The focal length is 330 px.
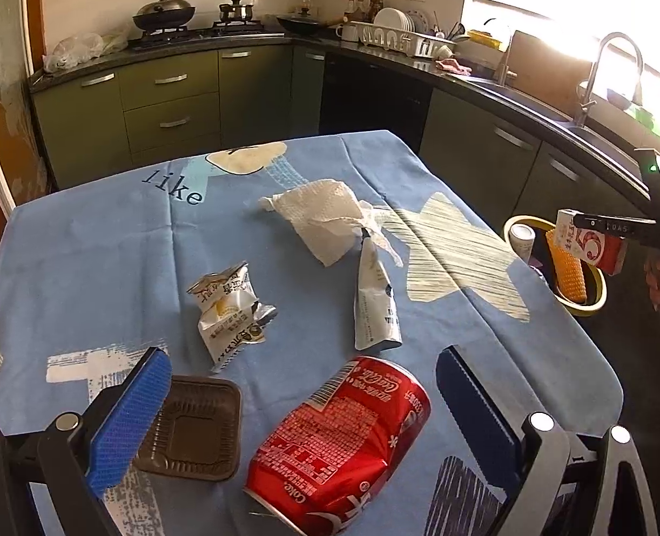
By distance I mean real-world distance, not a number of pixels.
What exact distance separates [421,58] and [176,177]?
1251mm

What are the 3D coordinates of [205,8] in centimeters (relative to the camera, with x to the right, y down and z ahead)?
(-67.3, -148.8, 136.9)

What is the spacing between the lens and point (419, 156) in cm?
108.3

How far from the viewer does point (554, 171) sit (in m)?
0.70

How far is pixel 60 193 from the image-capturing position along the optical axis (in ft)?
1.09

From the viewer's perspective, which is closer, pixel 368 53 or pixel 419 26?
pixel 368 53

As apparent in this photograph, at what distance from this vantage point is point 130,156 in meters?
1.27

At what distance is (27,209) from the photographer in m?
0.30

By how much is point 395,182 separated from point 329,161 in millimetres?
100

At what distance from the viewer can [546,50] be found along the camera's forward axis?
910 millimetres

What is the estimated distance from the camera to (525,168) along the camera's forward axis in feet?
2.53

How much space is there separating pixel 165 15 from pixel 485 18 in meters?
1.48

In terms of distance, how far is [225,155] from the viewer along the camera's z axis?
0.42 metres

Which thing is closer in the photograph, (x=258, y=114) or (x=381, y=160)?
(x=381, y=160)

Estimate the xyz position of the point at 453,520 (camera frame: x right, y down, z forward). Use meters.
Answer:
(0.088, 0.170, 0.165)

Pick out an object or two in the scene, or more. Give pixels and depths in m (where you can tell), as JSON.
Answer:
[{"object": "crushed red cola can", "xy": [341, 451], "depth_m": 0.152}, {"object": "sink tap", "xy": [593, 74]}, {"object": "brown plastic tray", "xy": [195, 438], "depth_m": 0.189}, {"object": "crumpled snack wrapper", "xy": [230, 311], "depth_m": 0.240}, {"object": "blue tablecloth", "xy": [87, 241], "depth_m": 0.296}, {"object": "bin", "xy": [592, 303]}]

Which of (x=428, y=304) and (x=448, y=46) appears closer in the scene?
(x=428, y=304)

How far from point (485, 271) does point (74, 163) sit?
1.58 m
